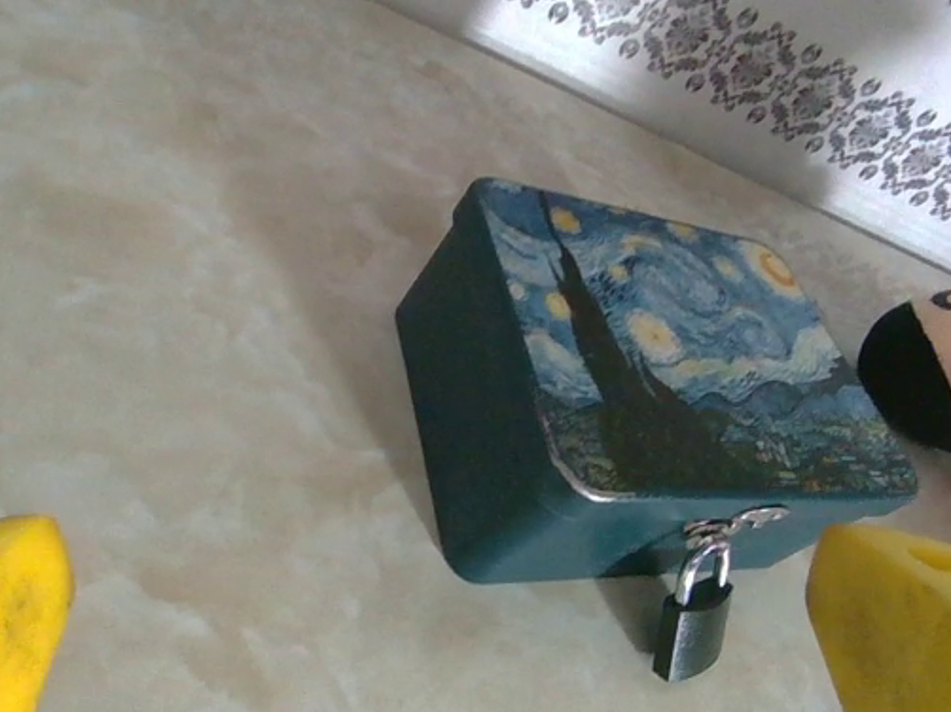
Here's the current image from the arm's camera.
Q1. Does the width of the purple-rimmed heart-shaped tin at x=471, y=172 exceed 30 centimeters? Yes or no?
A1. I can't tell, because I don't see any purple-rimmed heart-shaped tin.

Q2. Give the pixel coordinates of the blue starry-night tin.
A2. x=673, y=375

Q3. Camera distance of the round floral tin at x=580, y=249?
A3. I don't see a round floral tin.

